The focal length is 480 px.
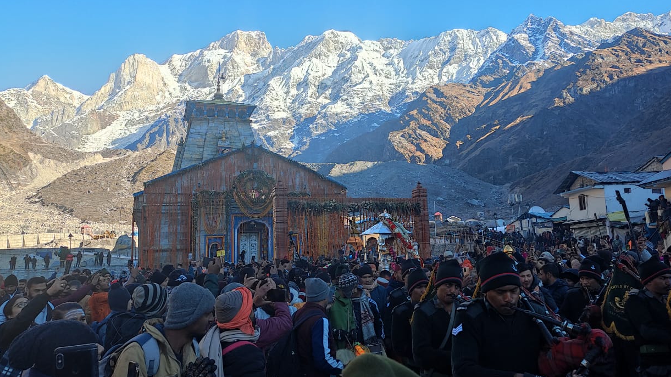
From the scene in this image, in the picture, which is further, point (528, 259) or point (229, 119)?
point (229, 119)

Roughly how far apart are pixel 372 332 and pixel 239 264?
1200cm

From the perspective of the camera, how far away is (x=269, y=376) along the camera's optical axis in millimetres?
4665

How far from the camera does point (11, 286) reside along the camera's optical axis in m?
8.85

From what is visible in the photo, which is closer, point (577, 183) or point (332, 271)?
point (332, 271)

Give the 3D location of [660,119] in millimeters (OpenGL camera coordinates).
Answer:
(52058, 10990, -76048)

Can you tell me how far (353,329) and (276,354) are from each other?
118 cm

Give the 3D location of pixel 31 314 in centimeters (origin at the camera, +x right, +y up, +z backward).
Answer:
(-291, -121, -463)

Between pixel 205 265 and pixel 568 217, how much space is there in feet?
99.3

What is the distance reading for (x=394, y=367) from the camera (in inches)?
69.0

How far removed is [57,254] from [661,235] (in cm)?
4361

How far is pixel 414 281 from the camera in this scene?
17.9ft

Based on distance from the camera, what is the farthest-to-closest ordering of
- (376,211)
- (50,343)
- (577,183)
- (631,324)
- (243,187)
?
(577,183)
(243,187)
(376,211)
(631,324)
(50,343)

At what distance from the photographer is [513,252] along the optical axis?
9.08m

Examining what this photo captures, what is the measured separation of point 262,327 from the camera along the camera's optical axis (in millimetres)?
4608

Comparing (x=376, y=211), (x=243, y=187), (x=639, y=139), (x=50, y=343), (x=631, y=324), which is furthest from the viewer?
(x=639, y=139)

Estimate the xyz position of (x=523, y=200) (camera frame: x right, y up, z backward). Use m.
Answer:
(30.87, -1.89, -78.19)

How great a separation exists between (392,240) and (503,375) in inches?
685

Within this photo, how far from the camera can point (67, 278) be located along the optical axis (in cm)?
979

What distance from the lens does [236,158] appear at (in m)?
31.6

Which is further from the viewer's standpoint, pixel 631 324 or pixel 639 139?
pixel 639 139

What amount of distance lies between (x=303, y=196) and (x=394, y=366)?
29.5 m

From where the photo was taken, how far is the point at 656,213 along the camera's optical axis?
24287 mm
